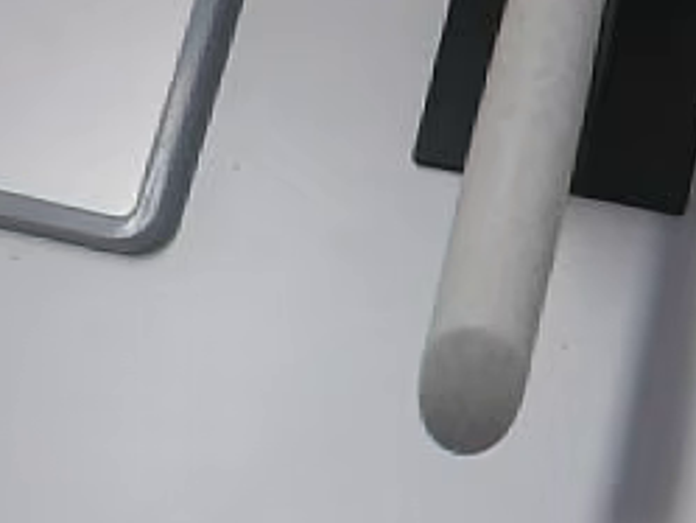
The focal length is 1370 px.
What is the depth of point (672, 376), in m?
0.369
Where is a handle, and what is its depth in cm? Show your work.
Location: (538, 88)
Edges: (485, 98), (581, 119)
Size in pixels = √((581 - 485)² + (119 - 98)²) = 98 px
Physical size ≈ 1.8 cm
Distance from the camera = focal length · physical size / size in pixels = 1370 · 1.8 / 98 = 25.2 cm
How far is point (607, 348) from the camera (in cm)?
37.1
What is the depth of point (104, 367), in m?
0.378
